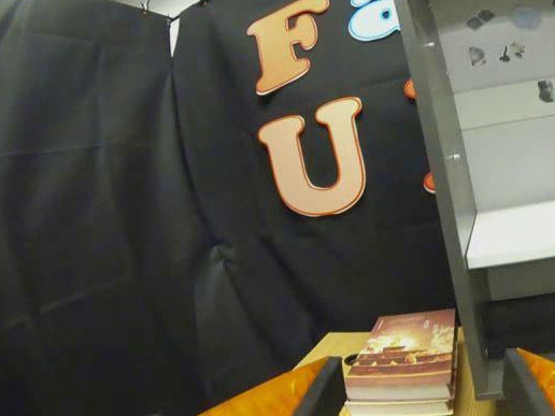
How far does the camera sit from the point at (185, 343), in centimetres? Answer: 89.3
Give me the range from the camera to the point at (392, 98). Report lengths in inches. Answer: 28.0
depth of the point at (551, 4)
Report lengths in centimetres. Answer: 38.1
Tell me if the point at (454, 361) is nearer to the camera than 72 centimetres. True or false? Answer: True
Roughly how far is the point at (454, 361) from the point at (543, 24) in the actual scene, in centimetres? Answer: 71.4
